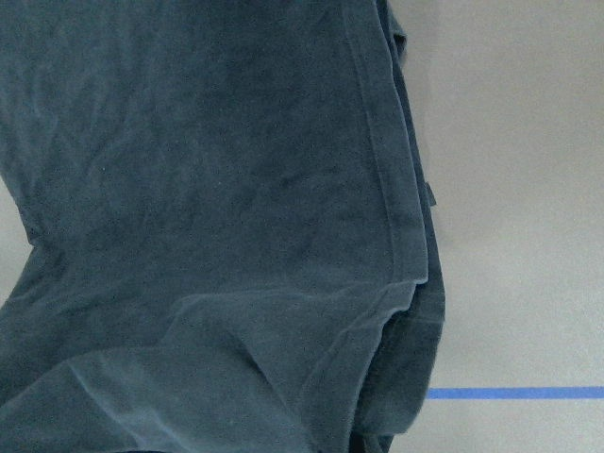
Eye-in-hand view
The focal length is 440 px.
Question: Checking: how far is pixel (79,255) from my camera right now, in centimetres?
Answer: 36.5 centimetres

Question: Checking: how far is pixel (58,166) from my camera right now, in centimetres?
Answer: 34.7 centimetres

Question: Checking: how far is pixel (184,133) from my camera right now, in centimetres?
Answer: 30.3 centimetres

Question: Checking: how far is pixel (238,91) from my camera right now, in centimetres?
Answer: 28.4 centimetres

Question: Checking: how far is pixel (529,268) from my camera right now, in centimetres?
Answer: 27.8 centimetres

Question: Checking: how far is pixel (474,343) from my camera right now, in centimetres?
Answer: 30.8 centimetres

